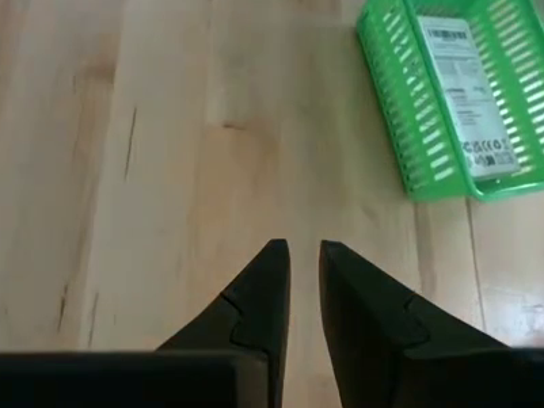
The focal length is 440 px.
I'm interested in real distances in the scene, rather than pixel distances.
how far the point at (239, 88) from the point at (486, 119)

153 mm

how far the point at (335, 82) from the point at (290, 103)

37 mm

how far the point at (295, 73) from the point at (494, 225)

164 mm

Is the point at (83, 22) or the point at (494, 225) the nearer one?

the point at (83, 22)

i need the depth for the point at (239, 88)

239 mm

